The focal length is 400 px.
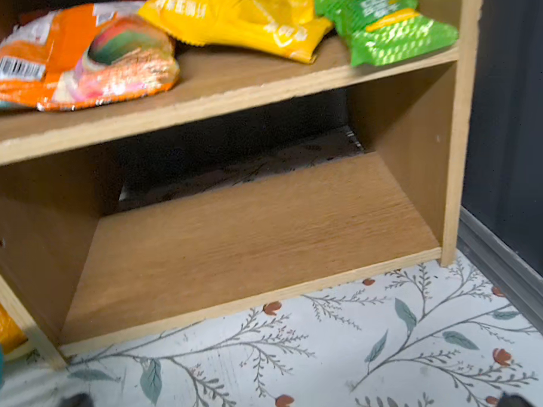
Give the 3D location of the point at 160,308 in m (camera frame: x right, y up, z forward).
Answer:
(-0.085, -0.075, 0.320)

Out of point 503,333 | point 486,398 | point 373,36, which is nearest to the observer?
point 373,36

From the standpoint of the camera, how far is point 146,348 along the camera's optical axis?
1.045ft

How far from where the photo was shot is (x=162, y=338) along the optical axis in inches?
12.73

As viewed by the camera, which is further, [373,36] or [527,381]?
[527,381]

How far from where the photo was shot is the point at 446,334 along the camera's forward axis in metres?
0.274

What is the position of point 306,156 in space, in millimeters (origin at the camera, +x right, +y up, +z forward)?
(44, 56, 493)

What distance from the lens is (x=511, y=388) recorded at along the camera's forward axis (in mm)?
238

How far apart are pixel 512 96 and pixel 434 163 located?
9.9 cm

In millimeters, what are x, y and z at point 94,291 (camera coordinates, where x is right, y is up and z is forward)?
(-146, -68, 347)

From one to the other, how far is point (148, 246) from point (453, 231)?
0.866 ft

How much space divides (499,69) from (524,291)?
0.172 metres

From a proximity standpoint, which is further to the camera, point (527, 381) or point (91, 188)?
point (91, 188)

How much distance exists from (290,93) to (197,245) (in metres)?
0.188

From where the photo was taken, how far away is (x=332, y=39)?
25.4cm

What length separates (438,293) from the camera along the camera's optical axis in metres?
0.301

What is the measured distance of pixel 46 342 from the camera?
302mm

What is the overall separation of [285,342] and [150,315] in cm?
10.5

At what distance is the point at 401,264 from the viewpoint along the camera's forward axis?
0.312 m

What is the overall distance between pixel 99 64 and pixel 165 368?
0.652 ft

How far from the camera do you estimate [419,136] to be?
30.5cm

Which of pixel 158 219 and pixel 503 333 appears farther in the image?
pixel 158 219

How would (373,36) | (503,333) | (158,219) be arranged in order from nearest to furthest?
1. (373,36)
2. (503,333)
3. (158,219)
